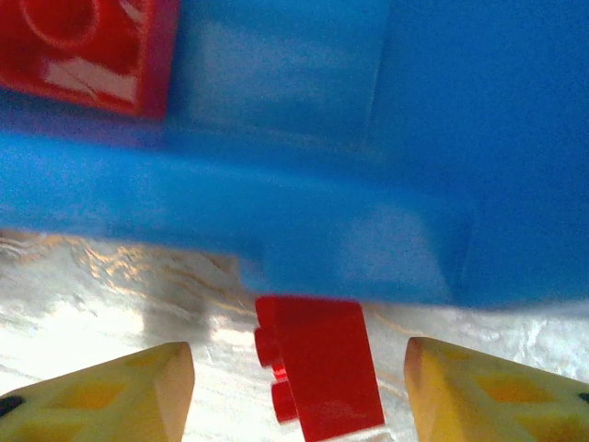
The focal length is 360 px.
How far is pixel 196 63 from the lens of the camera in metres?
0.088

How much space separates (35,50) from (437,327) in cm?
12.4

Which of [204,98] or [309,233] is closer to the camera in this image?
[309,233]

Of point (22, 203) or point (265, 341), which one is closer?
point (22, 203)

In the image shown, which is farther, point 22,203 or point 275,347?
point 275,347

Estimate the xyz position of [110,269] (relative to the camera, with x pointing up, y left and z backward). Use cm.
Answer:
(-1.3, 5.2, -10.0)

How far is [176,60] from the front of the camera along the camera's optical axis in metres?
0.088

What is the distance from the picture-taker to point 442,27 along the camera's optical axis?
6.3 centimetres

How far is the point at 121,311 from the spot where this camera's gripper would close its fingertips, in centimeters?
5.3

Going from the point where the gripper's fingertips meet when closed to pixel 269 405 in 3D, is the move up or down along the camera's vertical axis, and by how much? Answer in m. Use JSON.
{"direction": "down", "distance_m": 0.024}

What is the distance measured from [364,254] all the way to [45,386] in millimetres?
66

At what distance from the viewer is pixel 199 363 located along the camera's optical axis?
0.109 meters

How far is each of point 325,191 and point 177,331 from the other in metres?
0.082

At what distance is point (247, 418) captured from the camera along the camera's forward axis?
4.54 inches

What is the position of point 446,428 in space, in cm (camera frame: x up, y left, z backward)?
(-4.1, -3.0, -7.0)

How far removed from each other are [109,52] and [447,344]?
0.096m

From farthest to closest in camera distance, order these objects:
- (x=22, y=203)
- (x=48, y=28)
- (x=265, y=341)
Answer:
(x=265, y=341), (x=48, y=28), (x=22, y=203)

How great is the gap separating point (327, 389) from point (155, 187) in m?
0.061

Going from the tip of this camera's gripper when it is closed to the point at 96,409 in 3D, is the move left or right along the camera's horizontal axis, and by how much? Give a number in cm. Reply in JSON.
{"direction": "left", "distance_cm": 3.5}

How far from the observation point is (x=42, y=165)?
0.040 m

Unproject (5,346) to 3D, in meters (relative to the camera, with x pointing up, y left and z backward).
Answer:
(-0.036, 0.083, -0.102)

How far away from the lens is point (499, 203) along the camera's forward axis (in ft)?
0.144

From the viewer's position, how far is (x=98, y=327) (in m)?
0.103

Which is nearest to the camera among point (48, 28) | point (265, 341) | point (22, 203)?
point (22, 203)

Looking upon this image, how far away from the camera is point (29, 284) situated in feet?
0.323

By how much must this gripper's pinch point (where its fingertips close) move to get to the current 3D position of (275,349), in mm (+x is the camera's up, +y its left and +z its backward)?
(6, 6, 11)
